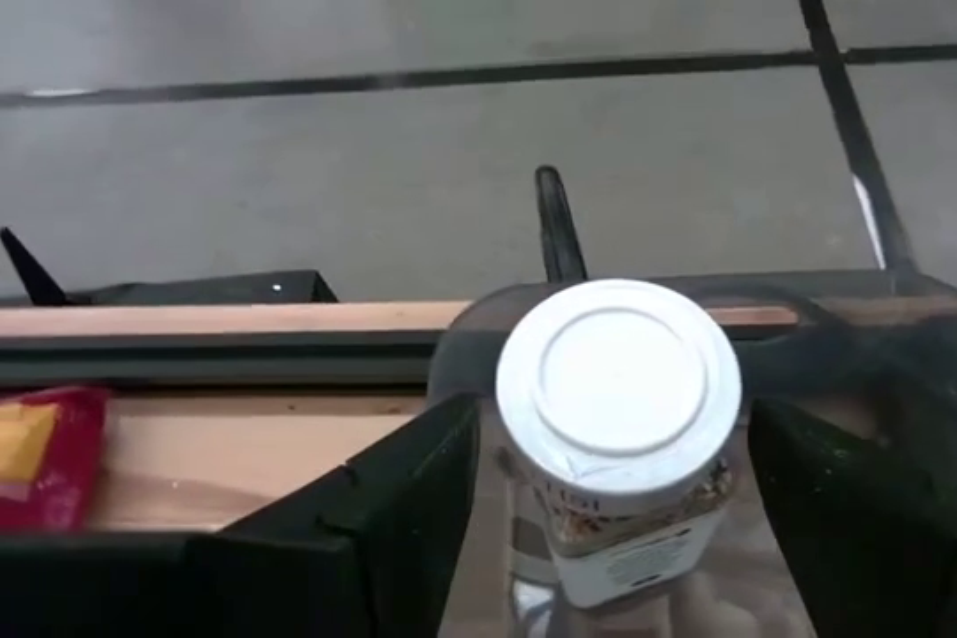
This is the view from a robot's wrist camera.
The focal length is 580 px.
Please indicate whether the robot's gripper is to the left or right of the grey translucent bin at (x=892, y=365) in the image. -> left
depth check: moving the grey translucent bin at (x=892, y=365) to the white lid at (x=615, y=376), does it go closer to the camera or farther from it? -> closer
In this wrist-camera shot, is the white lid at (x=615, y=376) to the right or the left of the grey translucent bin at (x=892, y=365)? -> left
